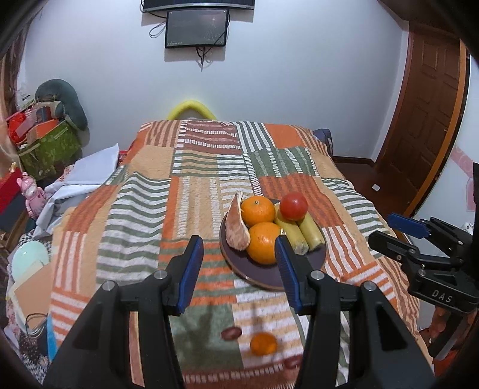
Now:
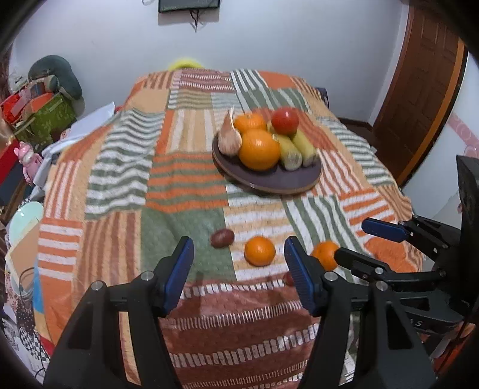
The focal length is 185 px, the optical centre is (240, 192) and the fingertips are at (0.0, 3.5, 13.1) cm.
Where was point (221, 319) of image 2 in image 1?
out of view
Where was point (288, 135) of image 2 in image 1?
[296, 221]
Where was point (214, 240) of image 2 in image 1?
[224, 336]
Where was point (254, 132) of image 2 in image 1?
[261, 227]
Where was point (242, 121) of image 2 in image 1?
[249, 207]
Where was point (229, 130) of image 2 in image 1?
[237, 223]
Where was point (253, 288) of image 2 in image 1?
[257, 373]
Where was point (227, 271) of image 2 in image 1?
[236, 360]
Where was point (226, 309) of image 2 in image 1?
out of view
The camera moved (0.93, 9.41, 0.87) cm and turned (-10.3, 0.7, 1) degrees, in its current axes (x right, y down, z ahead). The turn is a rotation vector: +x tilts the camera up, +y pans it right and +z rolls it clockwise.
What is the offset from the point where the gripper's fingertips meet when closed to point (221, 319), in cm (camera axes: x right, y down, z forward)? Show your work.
In image 1: out of view, so can't triangulate
Estimated depth: about 14.1 cm
Right of the camera: about -1.8 cm
Down from the camera: about 11.7 cm
From the fingertips = (right, down, depth) - fingertips = (-1.8, 11.7, 14.1) - (0.0, 3.5, 13.1) = (-1.8, 8.2, 1.0) cm
Would closing now pinch that exact spot? no
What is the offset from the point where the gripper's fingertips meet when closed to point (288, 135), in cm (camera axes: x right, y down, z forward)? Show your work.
In image 1: (296, 221)
Lens distortion: too large to triangulate
Estimated depth: about 31.4 cm
Right of the camera: about 8.7 cm
Down from the camera: about -10.5 cm
From the fingertips = (right, down, depth) - fingertips = (8.7, -10.5, 31.4) - (0.0, 3.5, 13.1) = (8.7, -14.0, 18.3) cm
Would closing now pinch that exact spot? no
